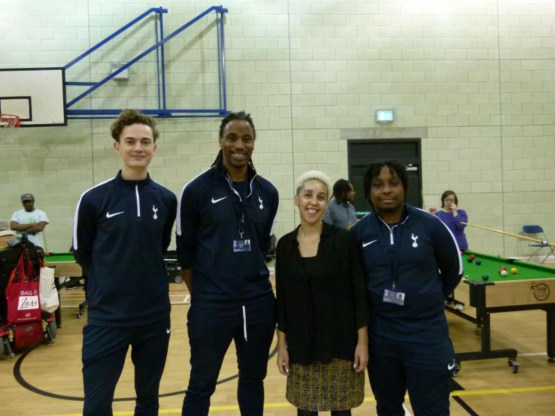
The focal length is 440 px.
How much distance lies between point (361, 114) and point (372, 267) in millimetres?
6666

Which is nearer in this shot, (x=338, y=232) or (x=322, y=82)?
(x=338, y=232)

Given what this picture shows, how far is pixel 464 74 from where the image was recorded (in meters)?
8.19

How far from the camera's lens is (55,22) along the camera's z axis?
770cm

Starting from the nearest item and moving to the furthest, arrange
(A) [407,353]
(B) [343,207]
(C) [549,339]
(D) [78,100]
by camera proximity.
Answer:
(A) [407,353], (C) [549,339], (B) [343,207], (D) [78,100]

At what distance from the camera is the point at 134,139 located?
1.93 meters

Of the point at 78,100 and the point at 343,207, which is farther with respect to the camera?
the point at 78,100

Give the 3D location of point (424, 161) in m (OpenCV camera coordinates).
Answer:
(2.73, -0.87, 8.19)

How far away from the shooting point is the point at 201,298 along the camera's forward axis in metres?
1.94

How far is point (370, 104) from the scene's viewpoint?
8117mm

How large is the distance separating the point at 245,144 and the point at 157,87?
255 inches

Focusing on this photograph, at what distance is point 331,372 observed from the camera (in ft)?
6.05

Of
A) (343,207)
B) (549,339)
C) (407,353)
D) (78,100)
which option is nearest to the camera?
(407,353)

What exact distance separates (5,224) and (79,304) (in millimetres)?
1574

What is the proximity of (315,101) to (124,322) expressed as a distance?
6.78m

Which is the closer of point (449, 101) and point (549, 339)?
point (549, 339)

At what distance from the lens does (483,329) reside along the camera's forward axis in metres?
3.64

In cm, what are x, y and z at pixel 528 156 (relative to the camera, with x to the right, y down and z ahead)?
(472, -97, 827)

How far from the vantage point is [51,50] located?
7730 millimetres

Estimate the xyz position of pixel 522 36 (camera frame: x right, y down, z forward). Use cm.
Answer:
(458, -322, 824)

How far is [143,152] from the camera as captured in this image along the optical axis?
194 centimetres

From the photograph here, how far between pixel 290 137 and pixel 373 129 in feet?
5.09

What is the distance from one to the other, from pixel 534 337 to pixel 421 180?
421 cm
